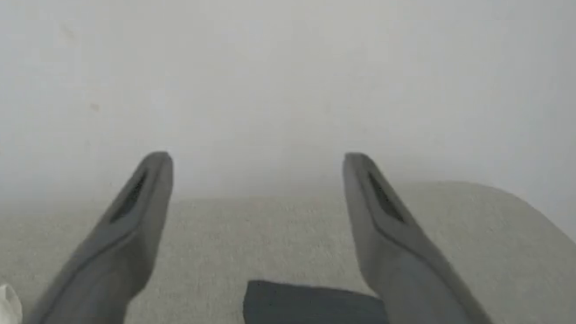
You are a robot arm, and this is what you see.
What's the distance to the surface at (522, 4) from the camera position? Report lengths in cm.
46.6

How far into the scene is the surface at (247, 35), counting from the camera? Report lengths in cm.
43.8

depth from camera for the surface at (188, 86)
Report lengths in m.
0.465

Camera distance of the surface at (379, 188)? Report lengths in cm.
10.0

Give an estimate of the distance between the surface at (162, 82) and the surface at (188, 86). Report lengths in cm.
2.9

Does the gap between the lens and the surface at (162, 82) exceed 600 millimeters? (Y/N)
N.

